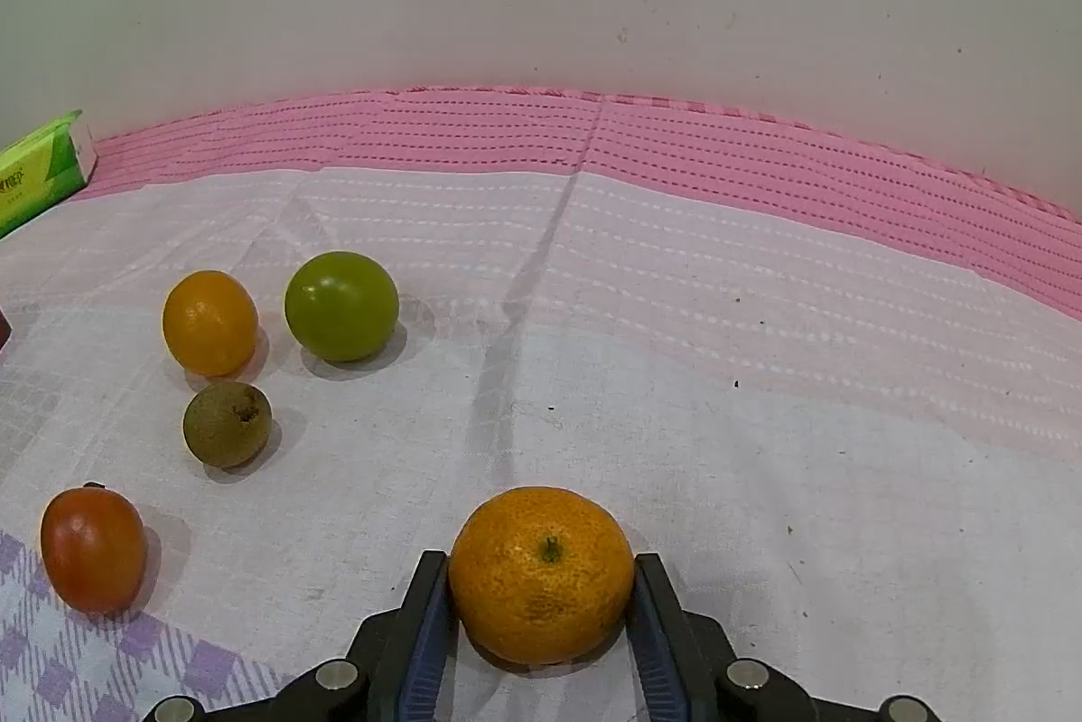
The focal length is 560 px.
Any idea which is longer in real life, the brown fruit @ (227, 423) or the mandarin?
the mandarin
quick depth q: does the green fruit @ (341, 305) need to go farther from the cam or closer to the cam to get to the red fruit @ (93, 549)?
closer
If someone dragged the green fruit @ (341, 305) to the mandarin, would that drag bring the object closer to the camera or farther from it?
closer
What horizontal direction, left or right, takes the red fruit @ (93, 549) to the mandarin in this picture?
right
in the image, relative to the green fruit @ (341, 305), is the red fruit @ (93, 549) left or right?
left
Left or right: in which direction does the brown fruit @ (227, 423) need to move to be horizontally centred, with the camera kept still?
right
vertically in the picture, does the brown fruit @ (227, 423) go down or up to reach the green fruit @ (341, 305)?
up
